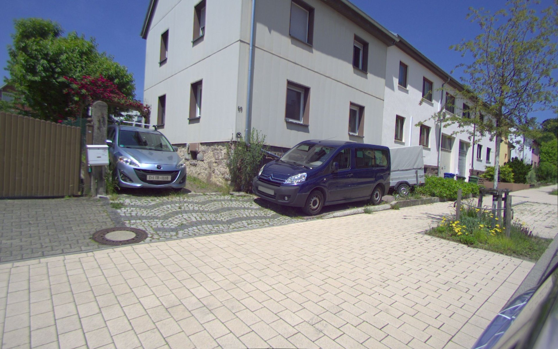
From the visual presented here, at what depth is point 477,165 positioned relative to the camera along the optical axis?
25.4 metres

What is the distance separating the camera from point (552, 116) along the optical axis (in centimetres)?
570

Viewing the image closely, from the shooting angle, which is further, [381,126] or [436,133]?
[436,133]

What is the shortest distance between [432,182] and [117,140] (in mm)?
12873

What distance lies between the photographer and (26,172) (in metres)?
5.48

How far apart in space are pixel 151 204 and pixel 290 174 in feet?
10.6

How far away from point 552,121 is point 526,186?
2632 cm

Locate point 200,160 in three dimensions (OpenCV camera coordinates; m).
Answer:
(-2.60, -0.35, 10.07)

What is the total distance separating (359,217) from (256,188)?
2.77 metres

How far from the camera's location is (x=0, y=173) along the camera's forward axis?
5.22 m

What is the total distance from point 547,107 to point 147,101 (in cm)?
1477

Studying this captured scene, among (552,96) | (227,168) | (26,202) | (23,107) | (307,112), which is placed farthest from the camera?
(23,107)

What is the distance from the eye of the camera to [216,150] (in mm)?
9324

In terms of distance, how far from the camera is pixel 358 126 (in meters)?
13.3

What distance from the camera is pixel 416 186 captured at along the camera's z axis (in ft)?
40.0

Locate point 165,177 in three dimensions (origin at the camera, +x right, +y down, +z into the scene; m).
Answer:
(-2.66, 0.16, 6.98)

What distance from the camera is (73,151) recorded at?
19.5 ft

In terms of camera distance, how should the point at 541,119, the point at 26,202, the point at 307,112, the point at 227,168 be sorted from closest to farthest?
the point at 26,202 → the point at 541,119 → the point at 227,168 → the point at 307,112

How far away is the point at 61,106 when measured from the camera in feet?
41.9

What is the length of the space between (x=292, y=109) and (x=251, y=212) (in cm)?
568

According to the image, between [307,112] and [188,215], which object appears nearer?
[188,215]

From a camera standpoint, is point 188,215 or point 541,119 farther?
point 541,119

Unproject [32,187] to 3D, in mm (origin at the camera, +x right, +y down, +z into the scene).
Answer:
(-4670, 303, 5557)
